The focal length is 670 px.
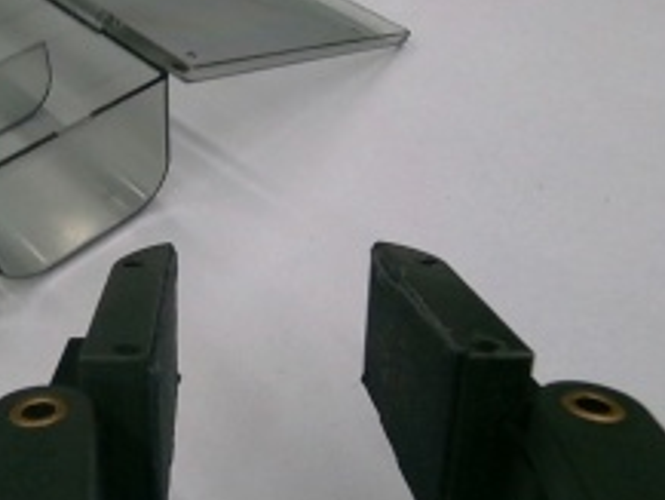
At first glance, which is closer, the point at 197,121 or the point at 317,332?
the point at 317,332

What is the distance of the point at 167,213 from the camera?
19.9 centimetres

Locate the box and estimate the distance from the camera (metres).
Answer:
[75,176], 0.163 metres

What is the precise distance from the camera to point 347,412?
6.56 inches

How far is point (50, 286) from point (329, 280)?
78 mm

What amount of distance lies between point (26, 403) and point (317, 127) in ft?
0.599

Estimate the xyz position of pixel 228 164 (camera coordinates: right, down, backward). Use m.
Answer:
(-0.035, -0.028, -0.217)

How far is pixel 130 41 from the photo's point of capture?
0.578 ft

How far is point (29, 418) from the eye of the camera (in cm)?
6.4

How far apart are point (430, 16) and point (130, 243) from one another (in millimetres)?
171

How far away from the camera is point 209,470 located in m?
0.151

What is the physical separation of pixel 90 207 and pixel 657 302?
162 millimetres

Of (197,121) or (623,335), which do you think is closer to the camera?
(623,335)

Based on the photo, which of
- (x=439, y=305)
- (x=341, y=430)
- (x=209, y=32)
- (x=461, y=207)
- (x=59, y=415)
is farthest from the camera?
(x=209, y=32)

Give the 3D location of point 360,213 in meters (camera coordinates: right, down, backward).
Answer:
(0.008, -0.011, -0.211)

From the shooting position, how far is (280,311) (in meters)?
0.183

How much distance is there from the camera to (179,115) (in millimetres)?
229

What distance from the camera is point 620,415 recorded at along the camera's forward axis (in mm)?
72
